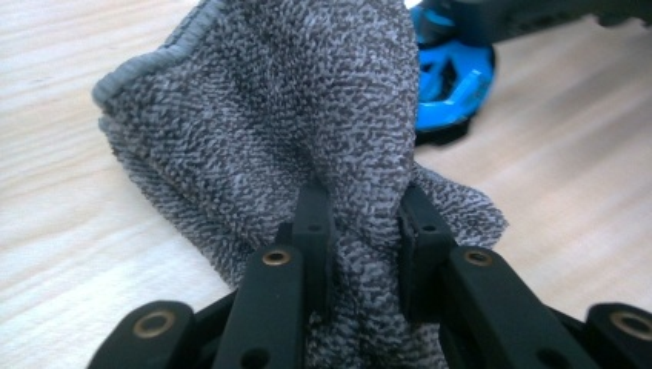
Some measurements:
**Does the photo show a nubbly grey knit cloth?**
Yes.

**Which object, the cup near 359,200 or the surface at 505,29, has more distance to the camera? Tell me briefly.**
The camera can't see the cup from here.

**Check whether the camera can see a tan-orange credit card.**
No.

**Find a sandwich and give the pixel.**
I can't answer that: there isn't a sandwich in the photo.

